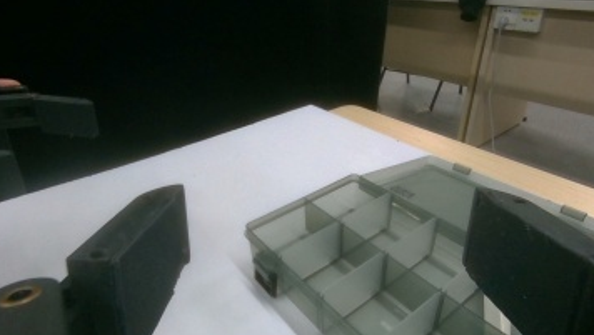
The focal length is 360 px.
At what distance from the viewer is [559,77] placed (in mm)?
1406

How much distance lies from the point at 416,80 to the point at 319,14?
1874mm

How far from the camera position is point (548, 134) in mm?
1941

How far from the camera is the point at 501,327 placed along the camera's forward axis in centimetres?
22.8

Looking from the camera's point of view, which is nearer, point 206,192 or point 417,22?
point 206,192

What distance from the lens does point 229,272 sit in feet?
1.021

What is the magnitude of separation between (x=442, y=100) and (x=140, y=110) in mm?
2097

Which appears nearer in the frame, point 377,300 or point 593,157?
point 377,300

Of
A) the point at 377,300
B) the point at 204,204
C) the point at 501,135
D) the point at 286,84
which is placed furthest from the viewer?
the point at 501,135

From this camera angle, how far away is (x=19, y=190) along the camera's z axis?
17.6cm

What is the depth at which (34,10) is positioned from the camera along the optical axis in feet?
2.222

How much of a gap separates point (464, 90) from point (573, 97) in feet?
3.870

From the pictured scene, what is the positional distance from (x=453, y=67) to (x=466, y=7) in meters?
0.292

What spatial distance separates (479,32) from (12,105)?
170.2cm

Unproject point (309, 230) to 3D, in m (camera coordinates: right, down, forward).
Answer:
(0.012, 0.061, 0.344)

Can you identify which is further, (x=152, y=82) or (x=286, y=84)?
(x=286, y=84)

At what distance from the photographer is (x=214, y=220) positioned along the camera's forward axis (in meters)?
0.376

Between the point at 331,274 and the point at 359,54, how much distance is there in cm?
120.0

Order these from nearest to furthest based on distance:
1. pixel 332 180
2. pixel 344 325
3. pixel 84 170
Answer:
pixel 344 325 < pixel 332 180 < pixel 84 170

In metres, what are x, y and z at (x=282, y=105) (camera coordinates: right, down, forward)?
(-0.046, -0.198, 1.177)

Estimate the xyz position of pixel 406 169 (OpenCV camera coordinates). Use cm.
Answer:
(12.6, 0.2, 42.1)

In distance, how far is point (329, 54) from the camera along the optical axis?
1.254 metres

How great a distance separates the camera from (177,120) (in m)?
0.946
